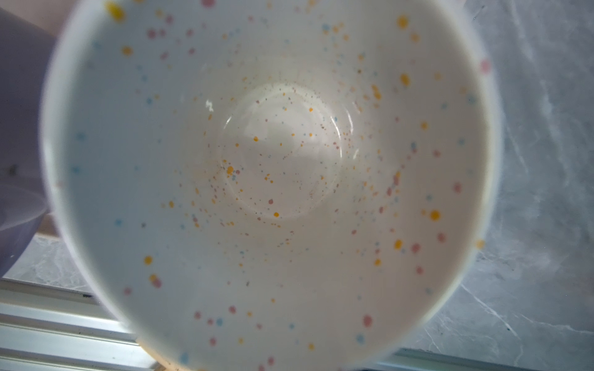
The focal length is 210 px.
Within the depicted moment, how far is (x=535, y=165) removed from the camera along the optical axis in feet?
0.536

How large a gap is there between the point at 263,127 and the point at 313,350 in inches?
3.93

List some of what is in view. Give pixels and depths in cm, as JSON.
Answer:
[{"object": "speckled cup", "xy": [273, 161], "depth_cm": 12.4}]

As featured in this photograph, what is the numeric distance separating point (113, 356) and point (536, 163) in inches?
14.06

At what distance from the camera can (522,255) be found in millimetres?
181

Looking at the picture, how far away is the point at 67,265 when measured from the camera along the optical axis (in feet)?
0.473

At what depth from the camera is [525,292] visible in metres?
0.189

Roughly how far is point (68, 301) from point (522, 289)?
36.8 centimetres

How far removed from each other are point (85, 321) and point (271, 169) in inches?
7.27

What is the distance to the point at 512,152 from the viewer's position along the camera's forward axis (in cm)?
15.9

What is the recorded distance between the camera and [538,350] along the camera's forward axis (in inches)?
8.15

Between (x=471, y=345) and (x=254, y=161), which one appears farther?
(x=471, y=345)

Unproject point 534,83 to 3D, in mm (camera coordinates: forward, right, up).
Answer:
(149, 164, 66)

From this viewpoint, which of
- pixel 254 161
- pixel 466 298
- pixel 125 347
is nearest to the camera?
pixel 254 161

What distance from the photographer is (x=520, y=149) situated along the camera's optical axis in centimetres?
15.9

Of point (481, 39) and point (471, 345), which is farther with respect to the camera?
point (471, 345)

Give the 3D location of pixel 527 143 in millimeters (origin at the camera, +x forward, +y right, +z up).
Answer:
(159, 169, 29)

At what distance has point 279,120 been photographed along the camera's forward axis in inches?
4.75
